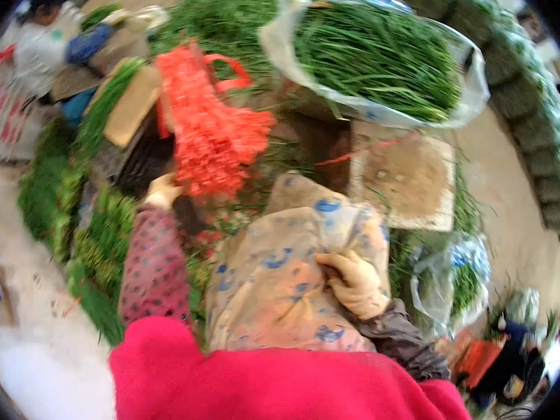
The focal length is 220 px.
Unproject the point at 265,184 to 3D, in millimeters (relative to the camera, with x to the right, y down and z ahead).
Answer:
(-56, -96, 822)

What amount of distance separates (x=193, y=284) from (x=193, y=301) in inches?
2.83

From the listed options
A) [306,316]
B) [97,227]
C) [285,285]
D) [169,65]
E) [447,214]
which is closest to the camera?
[306,316]

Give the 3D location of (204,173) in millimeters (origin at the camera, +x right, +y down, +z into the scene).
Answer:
(-157, -76, 421)

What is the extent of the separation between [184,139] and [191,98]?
102mm

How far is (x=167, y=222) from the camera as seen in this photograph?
1.168ft

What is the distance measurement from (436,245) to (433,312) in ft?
1.068

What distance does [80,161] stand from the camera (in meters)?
0.600

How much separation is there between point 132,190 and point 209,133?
0.610 metres

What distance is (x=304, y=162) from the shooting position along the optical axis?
0.842 meters

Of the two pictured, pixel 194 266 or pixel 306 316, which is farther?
pixel 194 266

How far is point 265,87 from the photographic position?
0.851 metres

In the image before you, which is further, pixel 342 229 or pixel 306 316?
pixel 342 229

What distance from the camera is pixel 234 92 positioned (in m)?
0.890

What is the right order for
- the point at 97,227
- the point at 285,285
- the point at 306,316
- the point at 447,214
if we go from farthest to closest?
1. the point at 97,227
2. the point at 447,214
3. the point at 285,285
4. the point at 306,316

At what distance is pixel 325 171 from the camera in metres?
0.812

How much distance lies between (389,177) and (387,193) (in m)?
0.050

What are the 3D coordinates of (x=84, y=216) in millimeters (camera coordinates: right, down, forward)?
(-1068, 30, 808)

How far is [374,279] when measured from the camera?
0.354 metres

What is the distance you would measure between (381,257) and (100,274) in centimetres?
99.2

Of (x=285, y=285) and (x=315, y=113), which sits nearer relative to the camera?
(x=285, y=285)

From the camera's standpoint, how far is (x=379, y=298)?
1.088ft

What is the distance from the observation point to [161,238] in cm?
32.9
